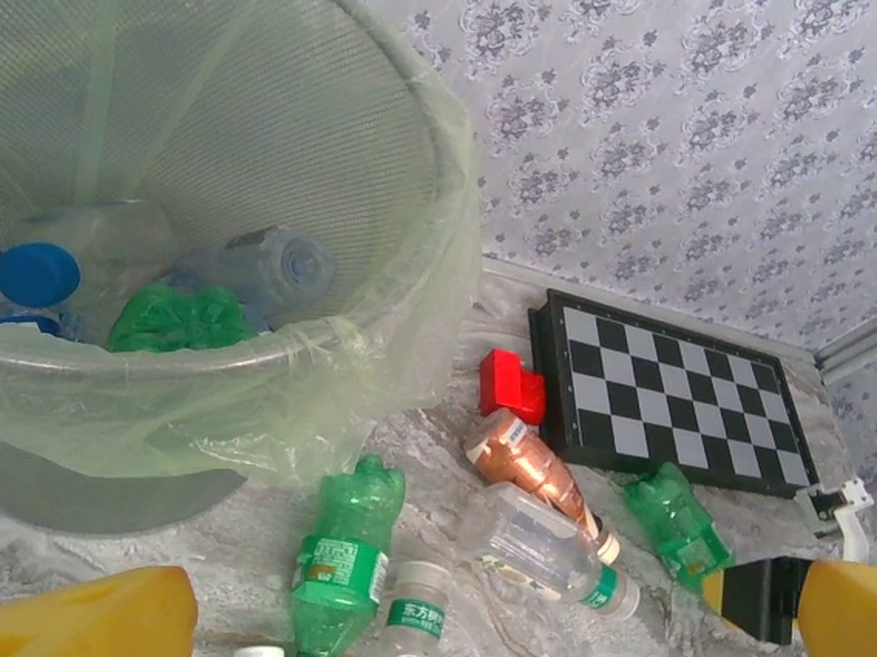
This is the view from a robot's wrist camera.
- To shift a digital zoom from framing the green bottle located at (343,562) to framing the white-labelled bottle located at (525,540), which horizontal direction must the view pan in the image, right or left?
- right
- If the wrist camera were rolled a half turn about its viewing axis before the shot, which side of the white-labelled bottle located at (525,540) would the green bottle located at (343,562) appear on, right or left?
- right
